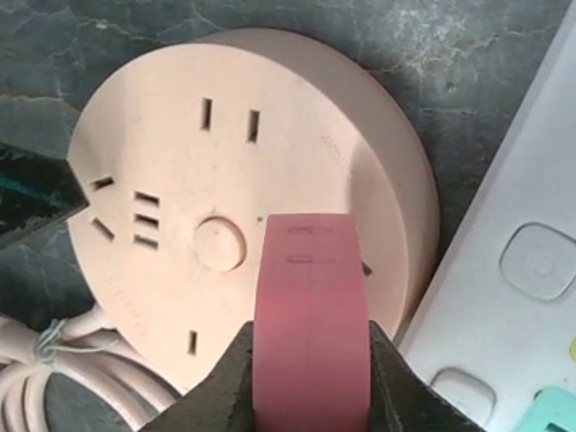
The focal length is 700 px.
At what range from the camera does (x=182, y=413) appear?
0.308ft

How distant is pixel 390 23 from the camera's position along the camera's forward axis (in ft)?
0.568

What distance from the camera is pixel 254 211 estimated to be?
173mm

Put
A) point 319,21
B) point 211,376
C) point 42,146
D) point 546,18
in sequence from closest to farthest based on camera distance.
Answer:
point 211,376
point 546,18
point 319,21
point 42,146

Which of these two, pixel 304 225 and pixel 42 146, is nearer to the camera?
pixel 304 225

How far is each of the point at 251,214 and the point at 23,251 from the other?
12.1 centimetres

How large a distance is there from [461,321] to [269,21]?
0.302 ft

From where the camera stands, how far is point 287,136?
16.2cm

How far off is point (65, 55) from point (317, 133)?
10.1cm

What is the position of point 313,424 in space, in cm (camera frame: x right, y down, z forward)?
(0.4, 2.9, 9.6)

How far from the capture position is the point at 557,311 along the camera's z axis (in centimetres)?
14.6

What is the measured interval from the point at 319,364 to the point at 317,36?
0.109 metres

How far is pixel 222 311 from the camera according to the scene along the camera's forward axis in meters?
0.188

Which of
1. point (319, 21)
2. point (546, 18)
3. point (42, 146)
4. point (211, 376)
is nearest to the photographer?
point (211, 376)

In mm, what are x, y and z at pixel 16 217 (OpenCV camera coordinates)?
(-64, 1, 170)

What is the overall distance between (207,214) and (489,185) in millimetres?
71

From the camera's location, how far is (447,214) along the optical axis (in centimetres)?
18.3

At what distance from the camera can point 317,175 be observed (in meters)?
0.163

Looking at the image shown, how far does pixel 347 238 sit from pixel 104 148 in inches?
3.52

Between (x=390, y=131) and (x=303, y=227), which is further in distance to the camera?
(x=390, y=131)

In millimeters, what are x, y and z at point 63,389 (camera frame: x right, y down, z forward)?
(-88, 68, 275)

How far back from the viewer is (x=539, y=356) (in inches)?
5.97

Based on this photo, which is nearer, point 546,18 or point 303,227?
point 303,227
